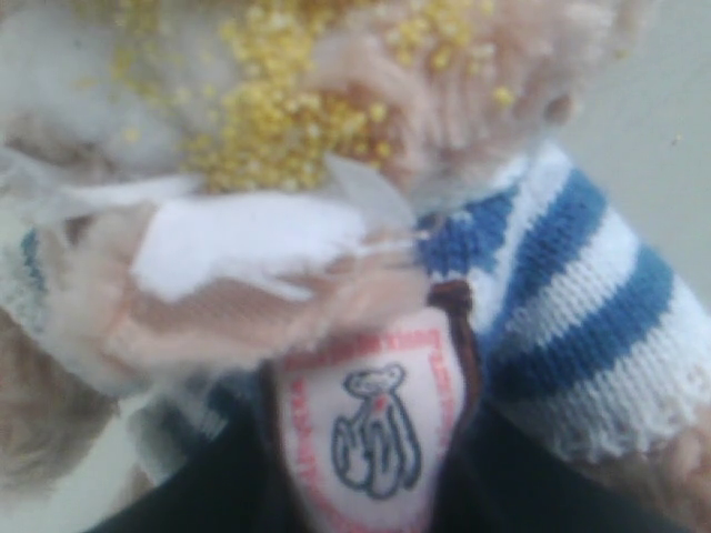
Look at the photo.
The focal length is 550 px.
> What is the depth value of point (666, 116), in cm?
Point (666, 116) sits about 19.9 cm away.
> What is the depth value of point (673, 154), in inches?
Somewhere near 8.1 in.
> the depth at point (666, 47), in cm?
It's about 19.0 cm away.
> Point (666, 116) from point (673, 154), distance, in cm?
~1.5 cm
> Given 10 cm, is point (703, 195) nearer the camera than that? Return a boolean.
false
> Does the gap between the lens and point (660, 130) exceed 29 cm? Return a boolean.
false
